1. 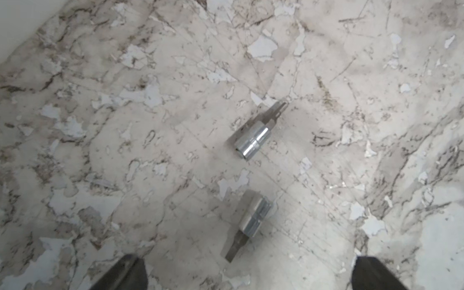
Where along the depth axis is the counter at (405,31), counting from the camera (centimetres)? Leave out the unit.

15.0

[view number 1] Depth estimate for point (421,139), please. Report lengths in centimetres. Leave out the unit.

15.2

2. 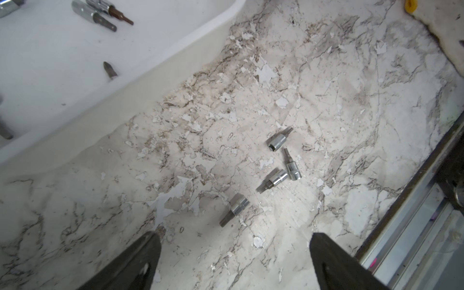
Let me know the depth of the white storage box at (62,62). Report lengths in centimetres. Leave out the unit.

14.0

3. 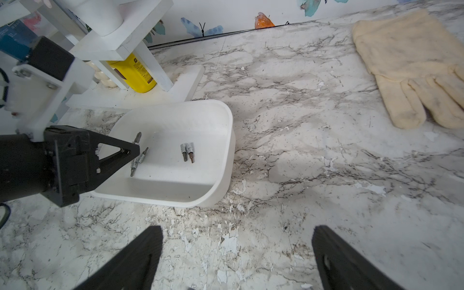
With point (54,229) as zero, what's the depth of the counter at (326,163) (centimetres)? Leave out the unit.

-8.1

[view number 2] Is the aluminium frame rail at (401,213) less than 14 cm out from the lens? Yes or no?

no

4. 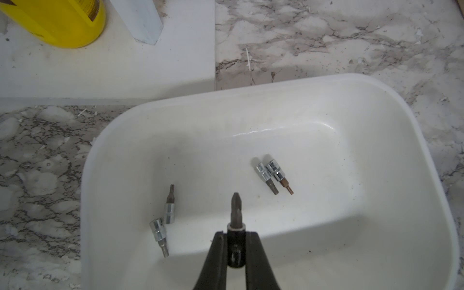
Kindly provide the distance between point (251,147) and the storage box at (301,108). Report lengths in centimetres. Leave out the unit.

6.1

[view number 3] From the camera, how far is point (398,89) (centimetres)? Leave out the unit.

25.4

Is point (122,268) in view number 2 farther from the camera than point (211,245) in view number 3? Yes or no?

no

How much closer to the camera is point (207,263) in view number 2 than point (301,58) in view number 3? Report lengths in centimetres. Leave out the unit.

20.6

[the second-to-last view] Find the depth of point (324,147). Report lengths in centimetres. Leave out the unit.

25.2

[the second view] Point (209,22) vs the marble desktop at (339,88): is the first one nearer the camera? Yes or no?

yes

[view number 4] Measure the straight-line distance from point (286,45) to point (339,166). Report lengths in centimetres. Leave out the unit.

15.2

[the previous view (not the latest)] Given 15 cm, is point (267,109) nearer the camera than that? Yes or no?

no

